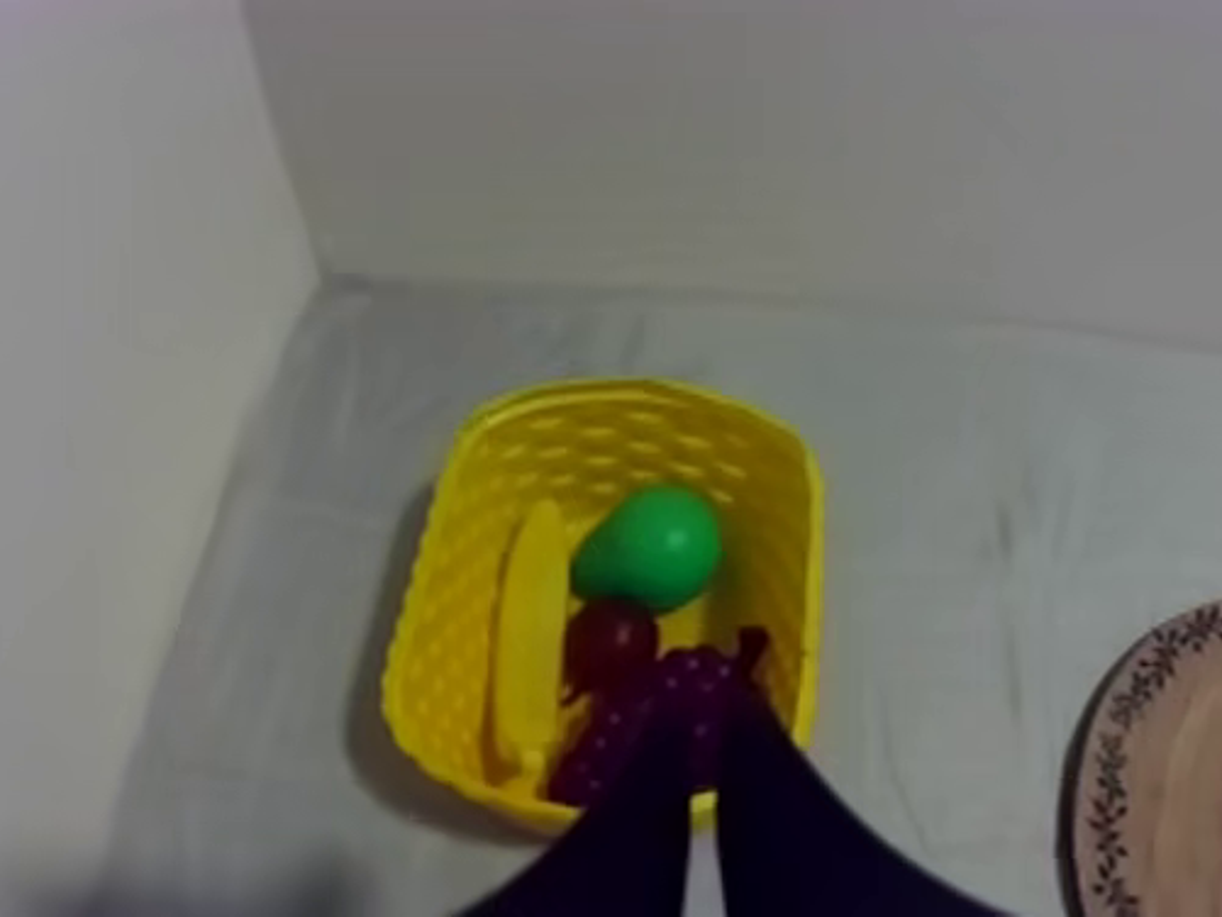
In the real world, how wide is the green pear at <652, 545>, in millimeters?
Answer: The physical width of the green pear at <652, 545> comes out to 78 millimeters.
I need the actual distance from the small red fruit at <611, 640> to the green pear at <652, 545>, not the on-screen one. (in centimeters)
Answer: The real-world distance between the small red fruit at <611, 640> and the green pear at <652, 545> is approximately 5.4 centimeters.
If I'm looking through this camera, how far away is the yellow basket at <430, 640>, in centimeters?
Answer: From where the picture was taken, the yellow basket at <430, 640> is about 43.2 centimeters away.
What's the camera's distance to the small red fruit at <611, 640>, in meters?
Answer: The camera is separated from the small red fruit at <611, 640> by 0.483 meters.
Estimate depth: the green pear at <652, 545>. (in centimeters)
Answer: Looking through the camera, the green pear at <652, 545> is about 49.5 centimeters away.
